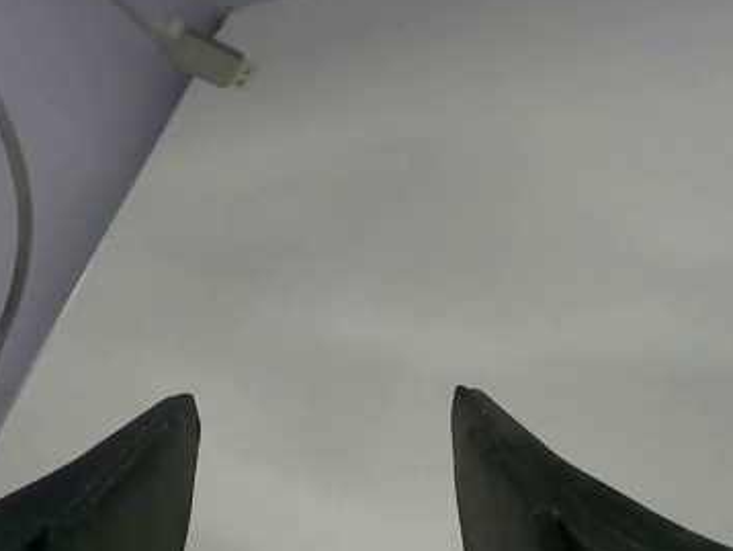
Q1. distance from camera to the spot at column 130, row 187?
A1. 34.0 inches

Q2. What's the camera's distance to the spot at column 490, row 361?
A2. 17.0 inches

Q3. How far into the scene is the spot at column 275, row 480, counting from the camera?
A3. 18.8 inches

